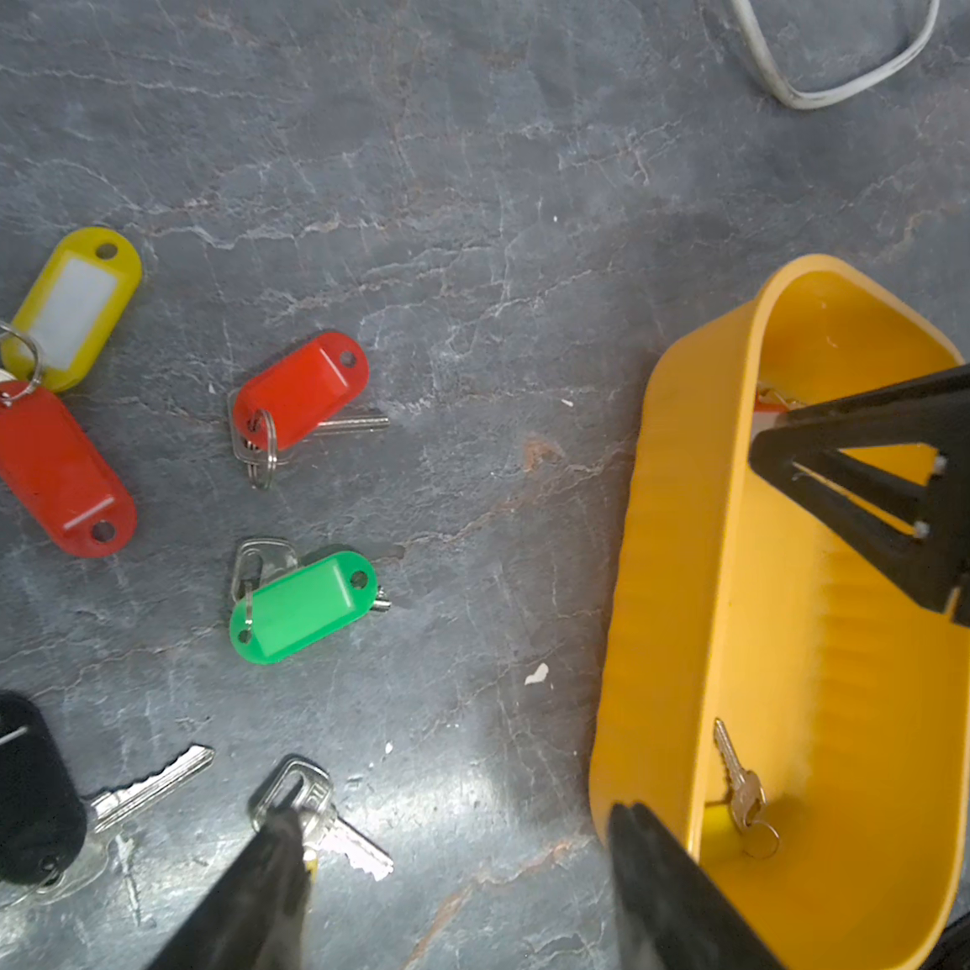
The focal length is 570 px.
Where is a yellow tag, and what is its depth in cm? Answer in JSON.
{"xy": [73, 306], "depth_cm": 15.5}
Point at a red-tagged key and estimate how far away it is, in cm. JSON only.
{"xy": [28, 435], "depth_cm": 14.7}
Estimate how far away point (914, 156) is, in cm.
36.4
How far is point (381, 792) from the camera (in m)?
0.195
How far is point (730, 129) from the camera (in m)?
0.286
